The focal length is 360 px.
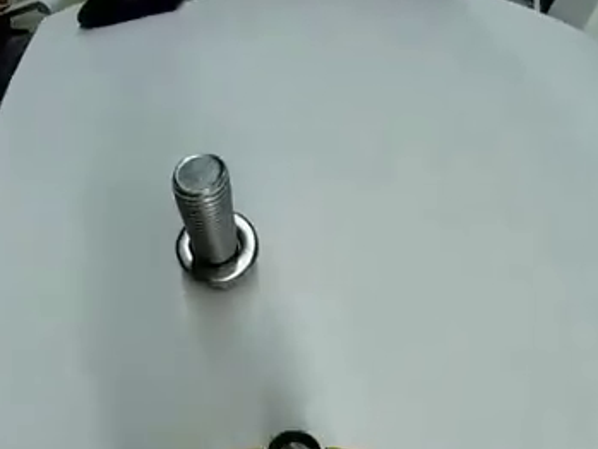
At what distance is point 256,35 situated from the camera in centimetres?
27.8

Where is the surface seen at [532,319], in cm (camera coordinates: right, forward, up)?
(13.3, 17.0, -4.7)

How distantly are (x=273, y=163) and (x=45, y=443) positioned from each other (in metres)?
0.188

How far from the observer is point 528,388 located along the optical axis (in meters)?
0.149

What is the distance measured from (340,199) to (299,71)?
0.119m

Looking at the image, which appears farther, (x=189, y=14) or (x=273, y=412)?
(x=189, y=14)

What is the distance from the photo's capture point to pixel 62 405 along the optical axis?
12.4cm

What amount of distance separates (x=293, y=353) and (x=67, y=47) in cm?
35.0

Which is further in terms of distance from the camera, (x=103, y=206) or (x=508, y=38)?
(x=508, y=38)

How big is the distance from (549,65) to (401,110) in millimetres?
305

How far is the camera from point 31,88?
0.240 meters

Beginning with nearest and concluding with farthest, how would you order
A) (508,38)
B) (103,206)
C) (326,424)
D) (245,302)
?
(326,424)
(245,302)
(103,206)
(508,38)

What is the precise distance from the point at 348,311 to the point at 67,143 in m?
0.206

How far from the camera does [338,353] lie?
15.1 centimetres

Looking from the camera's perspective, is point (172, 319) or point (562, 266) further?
point (562, 266)

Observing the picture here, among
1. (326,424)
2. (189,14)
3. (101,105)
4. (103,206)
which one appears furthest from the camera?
(189,14)

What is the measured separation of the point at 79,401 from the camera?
0.414 feet

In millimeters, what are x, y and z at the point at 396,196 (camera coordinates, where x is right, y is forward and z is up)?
(55, 199, 17)

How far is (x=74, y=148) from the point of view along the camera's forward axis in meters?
0.201

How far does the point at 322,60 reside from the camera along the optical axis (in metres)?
0.263

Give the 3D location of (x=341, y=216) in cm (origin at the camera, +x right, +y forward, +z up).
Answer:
(2.2, 18.8, 0.4)

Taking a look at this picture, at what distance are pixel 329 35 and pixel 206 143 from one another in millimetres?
166

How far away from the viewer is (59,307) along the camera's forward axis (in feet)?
0.485
